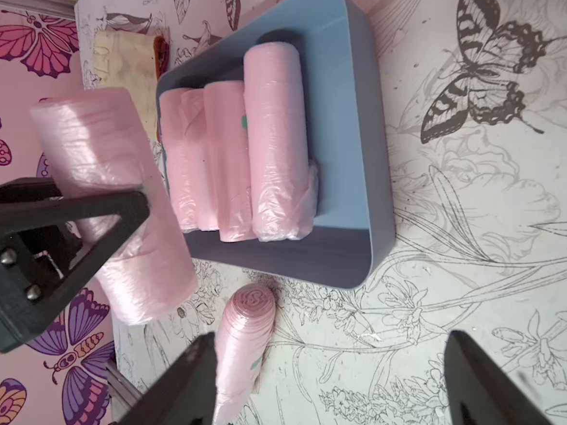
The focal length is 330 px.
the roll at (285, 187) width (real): 4 centimeters
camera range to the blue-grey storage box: 24 centimeters
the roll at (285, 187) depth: 24 centimeters
